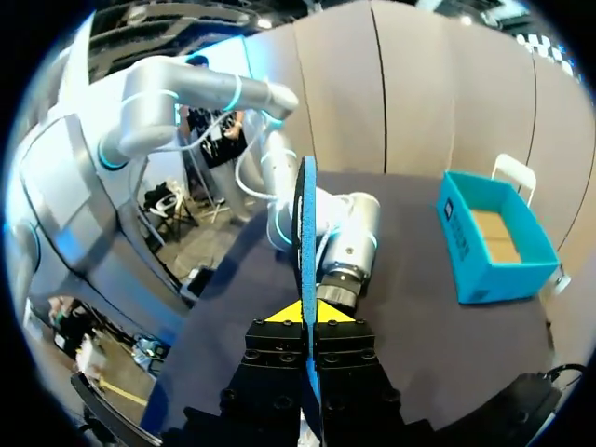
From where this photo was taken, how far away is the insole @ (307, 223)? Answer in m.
0.10 m
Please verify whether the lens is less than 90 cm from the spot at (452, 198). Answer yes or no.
yes
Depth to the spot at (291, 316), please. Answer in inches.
4 in
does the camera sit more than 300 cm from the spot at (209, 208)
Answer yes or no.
no
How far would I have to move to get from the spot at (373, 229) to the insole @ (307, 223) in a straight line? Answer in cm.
32 cm
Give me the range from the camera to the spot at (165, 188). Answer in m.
1.82 m
